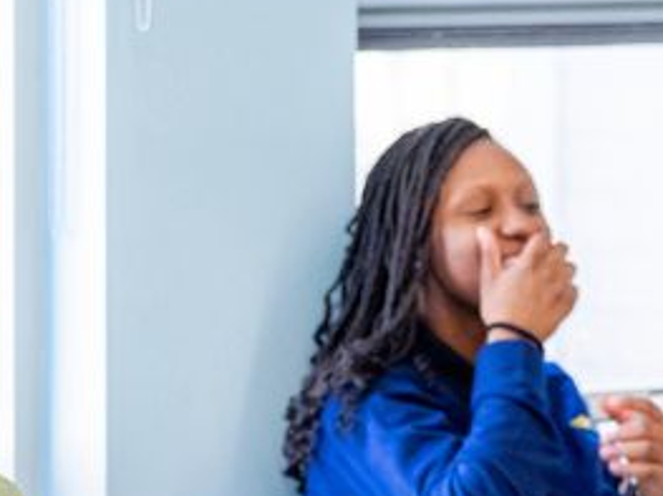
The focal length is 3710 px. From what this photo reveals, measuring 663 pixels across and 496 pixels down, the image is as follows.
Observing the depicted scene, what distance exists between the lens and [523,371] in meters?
4.10

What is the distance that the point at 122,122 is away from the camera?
13.5 feet

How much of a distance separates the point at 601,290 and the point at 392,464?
1.08 metres

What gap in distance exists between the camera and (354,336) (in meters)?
4.23

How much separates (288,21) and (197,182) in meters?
0.21

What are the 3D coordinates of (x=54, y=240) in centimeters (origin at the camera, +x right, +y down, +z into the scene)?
(-31, -1, 425)

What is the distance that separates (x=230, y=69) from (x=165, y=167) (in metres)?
0.14

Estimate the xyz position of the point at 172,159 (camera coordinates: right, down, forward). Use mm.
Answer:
(-173, -98, 4153)

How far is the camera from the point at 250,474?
425 centimetres

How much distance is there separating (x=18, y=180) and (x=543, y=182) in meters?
1.02

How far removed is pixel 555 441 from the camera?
4.11m

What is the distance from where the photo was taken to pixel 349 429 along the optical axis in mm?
4148

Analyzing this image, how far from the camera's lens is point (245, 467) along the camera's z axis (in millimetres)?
4242

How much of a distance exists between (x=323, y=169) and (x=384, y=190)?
0.24ft

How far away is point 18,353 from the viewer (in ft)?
13.9

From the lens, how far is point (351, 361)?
418cm

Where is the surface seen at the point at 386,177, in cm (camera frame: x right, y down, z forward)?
(6, -8, 432)

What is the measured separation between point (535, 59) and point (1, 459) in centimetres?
109
